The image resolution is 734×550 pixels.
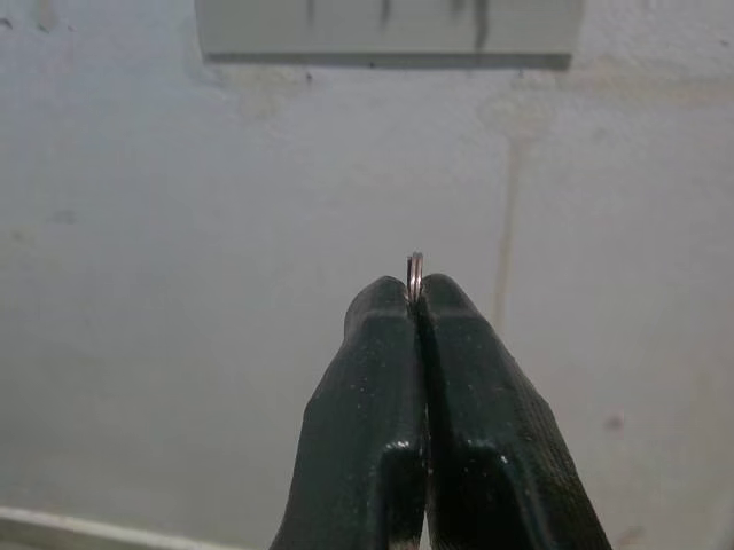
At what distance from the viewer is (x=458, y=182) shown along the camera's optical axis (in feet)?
1.329

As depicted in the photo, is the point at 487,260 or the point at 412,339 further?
the point at 487,260

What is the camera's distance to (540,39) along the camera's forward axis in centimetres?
34.1

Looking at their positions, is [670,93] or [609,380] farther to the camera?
[609,380]

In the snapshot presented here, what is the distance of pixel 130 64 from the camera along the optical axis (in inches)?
15.59

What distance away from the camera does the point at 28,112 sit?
434mm

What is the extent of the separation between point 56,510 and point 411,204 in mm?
846

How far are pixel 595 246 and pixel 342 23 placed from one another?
28.6 cm

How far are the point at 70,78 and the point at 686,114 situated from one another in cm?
51.3

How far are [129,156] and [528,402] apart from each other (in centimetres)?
46.8

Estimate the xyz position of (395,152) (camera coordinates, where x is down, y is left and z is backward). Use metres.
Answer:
(-0.103, -0.025, -0.400)

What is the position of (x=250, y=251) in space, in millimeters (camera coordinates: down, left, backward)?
(-21, 117, -471)

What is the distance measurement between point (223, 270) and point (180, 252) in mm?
48

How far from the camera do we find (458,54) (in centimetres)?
35.5

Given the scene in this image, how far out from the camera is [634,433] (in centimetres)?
50.6

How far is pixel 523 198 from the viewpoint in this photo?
40.3 cm

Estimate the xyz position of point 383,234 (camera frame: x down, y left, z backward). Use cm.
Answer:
(-3.6, -1.7, -44.0)

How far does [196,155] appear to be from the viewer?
0.429 metres

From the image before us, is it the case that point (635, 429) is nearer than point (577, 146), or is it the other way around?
point (577, 146)

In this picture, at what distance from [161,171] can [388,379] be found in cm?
44.2

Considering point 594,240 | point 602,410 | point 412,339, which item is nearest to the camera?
point 412,339

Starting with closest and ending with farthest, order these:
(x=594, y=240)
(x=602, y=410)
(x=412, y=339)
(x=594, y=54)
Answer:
(x=412, y=339) → (x=594, y=54) → (x=594, y=240) → (x=602, y=410)

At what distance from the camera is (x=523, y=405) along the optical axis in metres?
0.062
